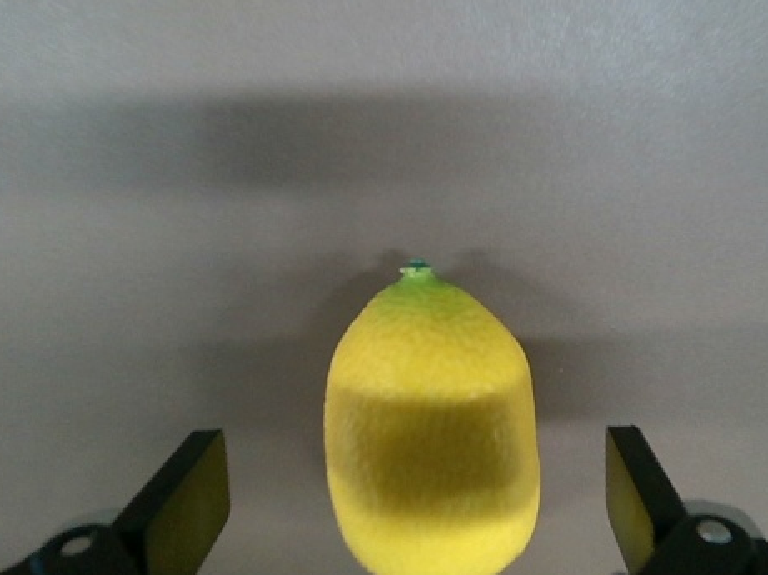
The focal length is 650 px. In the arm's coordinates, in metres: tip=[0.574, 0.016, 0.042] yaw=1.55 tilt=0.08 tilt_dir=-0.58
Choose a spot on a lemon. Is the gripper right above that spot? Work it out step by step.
Lemon: at (432, 434)
Going straight down, the gripper lands at: (418, 437)
Gap right in the picture ≈ 0.005 m
Gap up in the picture ≈ 0.008 m
Picture right, in the arm's axes = (cos(yaw), sin(yaw)) = (cos(1.55), sin(1.55)) = (0.021, 1.000)
Picture up, in the arm's axes = (-sin(yaw), cos(yaw)) = (-1.000, 0.021)
Move = gap right · picture right + gap up · picture up = 0.005 · (0.021, 1.000) + 0.008 · (-1.000, 0.021) = (-0.008, 0.005) m
Goal = tip + move = (0.574, 0.016) + (-0.008, 0.005) = (0.566, 0.021) m
Distance to move = √((-0.008)² + 0.005²) = 0.009 m
Lined up (within 0.02 m)? 0.009 < 0.02, so yes
